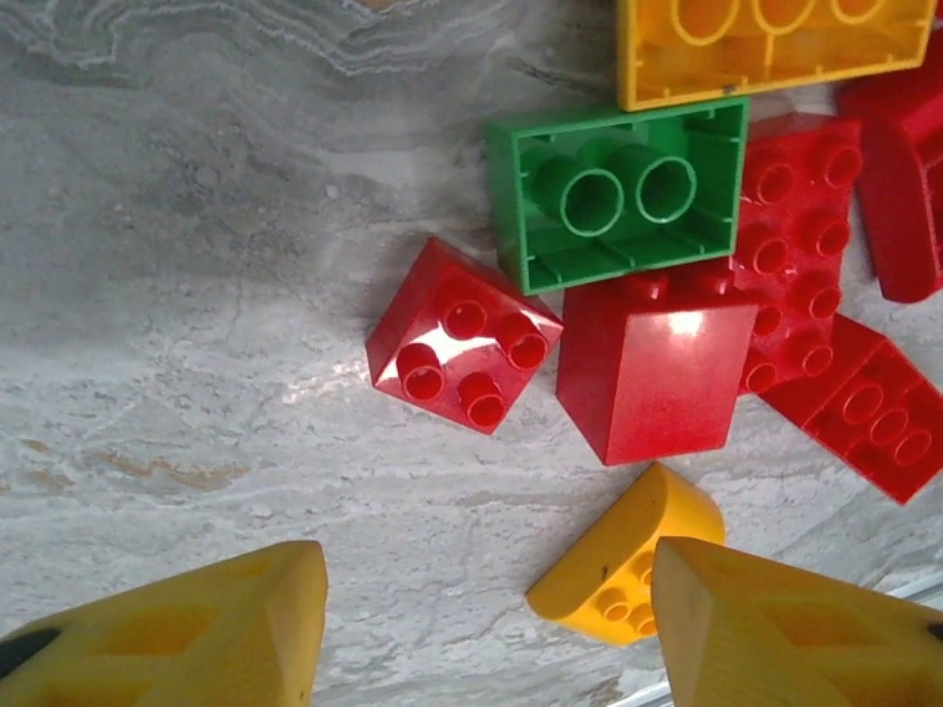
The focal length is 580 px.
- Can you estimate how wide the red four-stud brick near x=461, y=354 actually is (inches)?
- approximately 1.4 in
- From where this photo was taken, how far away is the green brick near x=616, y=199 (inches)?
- approximately 4.4 in
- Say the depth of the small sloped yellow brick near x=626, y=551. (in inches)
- approximately 6.7 in
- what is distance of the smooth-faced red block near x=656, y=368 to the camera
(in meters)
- approximately 0.123 m
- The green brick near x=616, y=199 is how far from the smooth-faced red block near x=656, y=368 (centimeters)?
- approximately 3.6 cm
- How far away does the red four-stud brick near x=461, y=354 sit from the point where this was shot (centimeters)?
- approximately 12.3 cm
